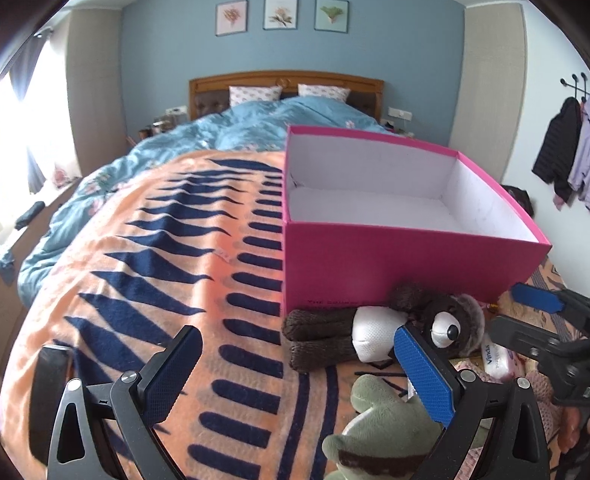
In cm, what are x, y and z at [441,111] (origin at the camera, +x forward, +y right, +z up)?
(173.6, 143.7, 132.8)

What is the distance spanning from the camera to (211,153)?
1.876 ft

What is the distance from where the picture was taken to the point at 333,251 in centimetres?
14.4

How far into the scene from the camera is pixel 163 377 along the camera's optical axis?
63mm

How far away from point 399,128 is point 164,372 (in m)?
2.44

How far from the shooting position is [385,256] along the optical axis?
144 mm

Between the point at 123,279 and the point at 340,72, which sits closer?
the point at 123,279

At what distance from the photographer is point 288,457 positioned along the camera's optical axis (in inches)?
4.12

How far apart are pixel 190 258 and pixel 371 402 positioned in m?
0.23

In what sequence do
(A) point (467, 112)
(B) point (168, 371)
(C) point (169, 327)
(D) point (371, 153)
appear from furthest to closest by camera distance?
(A) point (467, 112) > (D) point (371, 153) > (C) point (169, 327) > (B) point (168, 371)

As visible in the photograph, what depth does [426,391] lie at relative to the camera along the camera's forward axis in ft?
0.21

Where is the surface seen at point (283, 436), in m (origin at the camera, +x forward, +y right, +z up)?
(0.118, -0.009, -0.134)

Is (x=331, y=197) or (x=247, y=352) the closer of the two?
(x=247, y=352)

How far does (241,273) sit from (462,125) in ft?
8.12

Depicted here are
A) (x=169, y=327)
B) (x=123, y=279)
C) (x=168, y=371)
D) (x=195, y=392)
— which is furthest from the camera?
(x=123, y=279)

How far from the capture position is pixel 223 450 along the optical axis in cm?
10.5

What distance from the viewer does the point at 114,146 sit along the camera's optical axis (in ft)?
5.86

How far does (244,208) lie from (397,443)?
0.31 m

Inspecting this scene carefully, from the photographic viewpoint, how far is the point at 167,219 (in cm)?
29.7

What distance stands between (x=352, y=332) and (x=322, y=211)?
189 millimetres

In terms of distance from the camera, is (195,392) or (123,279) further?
(123,279)

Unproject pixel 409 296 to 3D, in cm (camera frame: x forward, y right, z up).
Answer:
(14.8, 8.1, -3.8)

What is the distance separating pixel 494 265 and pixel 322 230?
0.16 m
